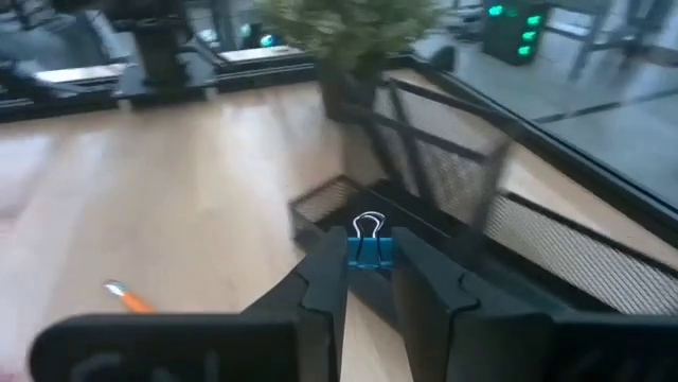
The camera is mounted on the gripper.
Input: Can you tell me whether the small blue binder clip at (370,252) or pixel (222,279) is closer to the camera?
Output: Depth-wise, of the small blue binder clip at (370,252) and pixel (222,279), the nearer is the small blue binder clip at (370,252).
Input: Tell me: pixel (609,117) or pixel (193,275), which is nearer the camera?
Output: Comparing how far pixel (609,117) and pixel (193,275) are from the camera, the nearer is pixel (193,275).
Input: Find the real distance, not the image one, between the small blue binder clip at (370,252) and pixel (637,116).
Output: Pixel (637,116) lies at a distance from the small blue binder clip at (370,252) of about 9.8 feet.
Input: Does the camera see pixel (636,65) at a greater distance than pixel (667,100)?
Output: yes
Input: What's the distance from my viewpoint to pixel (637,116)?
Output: As far as I can tell, pixel (637,116) is 7.5 feet from the camera.
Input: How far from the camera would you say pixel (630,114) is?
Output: Looking through the camera, pixel (630,114) is about 7.5 feet away.
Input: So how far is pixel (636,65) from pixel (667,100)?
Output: The segment joining pixel (636,65) and pixel (667,100) has a length of 2.5 feet.
